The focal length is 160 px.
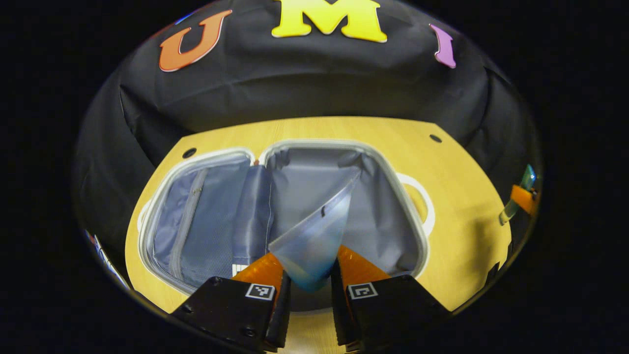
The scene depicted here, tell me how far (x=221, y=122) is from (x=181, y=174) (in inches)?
12.45

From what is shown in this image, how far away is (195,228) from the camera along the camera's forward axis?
176mm

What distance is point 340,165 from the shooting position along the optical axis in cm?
29.9

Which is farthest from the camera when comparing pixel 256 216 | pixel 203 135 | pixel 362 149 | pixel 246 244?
pixel 203 135

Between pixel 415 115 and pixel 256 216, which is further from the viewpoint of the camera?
pixel 415 115

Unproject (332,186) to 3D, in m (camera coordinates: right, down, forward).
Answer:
(0.035, 0.012, 0.277)

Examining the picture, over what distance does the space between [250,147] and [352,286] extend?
0.40 meters

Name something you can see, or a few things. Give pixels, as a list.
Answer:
- light wooden tabletop (462, 216)

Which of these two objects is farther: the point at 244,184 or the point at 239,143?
the point at 239,143

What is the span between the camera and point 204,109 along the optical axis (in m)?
0.39

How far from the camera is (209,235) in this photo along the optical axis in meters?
0.17

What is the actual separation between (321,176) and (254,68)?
40.4cm

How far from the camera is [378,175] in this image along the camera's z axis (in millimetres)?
255

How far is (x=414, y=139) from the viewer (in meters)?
0.42

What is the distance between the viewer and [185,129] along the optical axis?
0.43 metres

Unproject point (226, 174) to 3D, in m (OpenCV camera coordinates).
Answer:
(-0.151, -0.012, 0.246)

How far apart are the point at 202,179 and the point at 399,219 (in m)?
0.33

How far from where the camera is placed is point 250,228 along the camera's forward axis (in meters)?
0.16
